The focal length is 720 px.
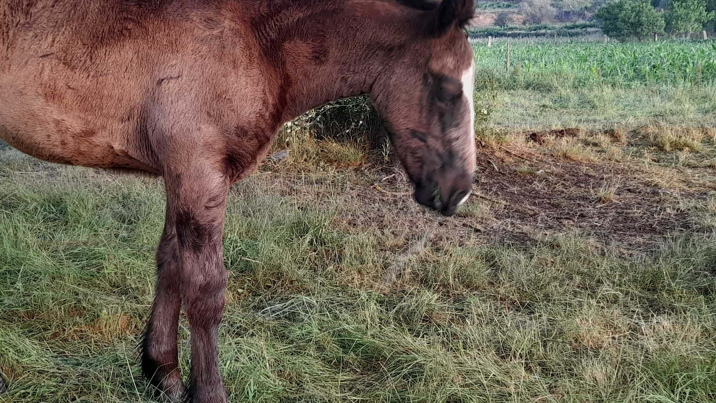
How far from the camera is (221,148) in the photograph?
9.73 ft

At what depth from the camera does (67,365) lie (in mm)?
3552

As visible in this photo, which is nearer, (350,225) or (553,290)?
(553,290)

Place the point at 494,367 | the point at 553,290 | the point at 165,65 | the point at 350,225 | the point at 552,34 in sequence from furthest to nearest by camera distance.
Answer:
the point at 552,34, the point at 350,225, the point at 553,290, the point at 494,367, the point at 165,65

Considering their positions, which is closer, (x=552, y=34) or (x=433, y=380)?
(x=433, y=380)

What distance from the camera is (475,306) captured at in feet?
14.2

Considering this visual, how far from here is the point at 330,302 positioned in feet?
14.4

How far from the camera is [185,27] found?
3.03 meters

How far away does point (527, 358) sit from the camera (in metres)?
3.75

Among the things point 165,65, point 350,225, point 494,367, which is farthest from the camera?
point 350,225

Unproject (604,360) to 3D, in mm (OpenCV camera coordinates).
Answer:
(1195, 769, 3665)

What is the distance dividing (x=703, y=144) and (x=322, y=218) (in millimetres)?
6113

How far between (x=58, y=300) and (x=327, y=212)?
7.87 ft

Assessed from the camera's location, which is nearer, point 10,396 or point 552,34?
point 10,396

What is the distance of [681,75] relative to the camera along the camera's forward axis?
58.0ft

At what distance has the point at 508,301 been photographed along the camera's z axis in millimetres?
4504

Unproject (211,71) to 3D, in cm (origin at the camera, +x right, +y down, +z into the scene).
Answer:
(-62, -55, 296)

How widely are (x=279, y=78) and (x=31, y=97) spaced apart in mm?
1066

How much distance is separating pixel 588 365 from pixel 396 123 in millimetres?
1476

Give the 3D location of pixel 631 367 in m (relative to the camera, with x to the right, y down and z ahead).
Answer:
(1.29, 0.78, 3.57)

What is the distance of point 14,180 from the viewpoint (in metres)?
6.64

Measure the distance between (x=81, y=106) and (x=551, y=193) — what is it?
5236 mm

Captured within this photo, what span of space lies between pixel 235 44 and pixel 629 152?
24.1ft
